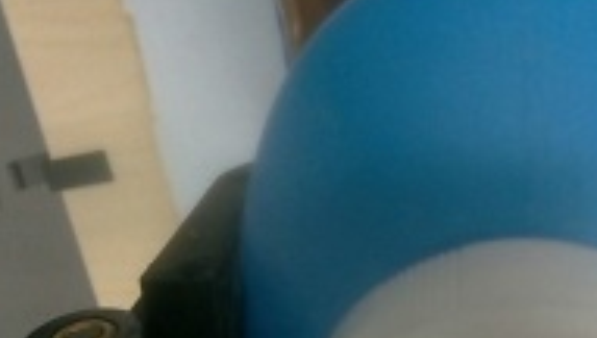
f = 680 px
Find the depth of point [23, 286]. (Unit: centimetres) approx. 128.5 cm
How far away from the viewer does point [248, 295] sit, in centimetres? approx. 8.2 cm
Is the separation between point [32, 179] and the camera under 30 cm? no
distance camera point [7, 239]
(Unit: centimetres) approx. 125.7 cm
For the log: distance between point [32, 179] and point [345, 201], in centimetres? approx. 46.3 cm
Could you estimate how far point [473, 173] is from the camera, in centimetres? approx. 6.7 cm
